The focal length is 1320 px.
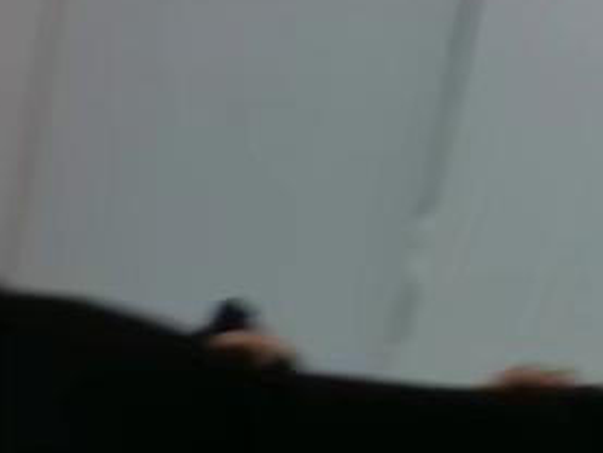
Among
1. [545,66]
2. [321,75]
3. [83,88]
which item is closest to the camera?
[83,88]

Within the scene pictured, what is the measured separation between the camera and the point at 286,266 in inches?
30.75

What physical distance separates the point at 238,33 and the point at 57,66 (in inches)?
5.49

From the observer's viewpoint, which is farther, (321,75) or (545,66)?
(545,66)

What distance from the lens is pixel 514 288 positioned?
2.955 feet

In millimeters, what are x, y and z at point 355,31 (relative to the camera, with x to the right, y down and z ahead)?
(33, -117, 808)

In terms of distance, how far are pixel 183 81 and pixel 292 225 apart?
0.145 meters

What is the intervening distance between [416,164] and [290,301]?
6.69 inches

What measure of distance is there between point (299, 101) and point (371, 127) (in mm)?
92

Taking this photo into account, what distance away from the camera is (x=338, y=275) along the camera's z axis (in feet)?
2.757

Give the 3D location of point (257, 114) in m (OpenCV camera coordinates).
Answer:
(-0.024, -0.061, 0.728)

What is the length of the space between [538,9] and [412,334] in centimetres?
23.9

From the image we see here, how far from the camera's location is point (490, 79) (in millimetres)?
930

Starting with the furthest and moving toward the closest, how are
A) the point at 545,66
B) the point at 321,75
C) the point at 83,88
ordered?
the point at 545,66
the point at 321,75
the point at 83,88

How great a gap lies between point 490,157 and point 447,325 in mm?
120

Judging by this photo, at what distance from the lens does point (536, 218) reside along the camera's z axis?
2.956 feet

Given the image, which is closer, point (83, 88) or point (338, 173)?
point (83, 88)

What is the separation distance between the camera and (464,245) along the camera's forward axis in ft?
3.021

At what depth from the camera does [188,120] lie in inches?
26.52

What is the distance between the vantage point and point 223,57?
27.22 inches

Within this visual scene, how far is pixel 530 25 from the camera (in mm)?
924

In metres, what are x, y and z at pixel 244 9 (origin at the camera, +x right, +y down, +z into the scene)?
(-0.030, -0.113, 0.702)
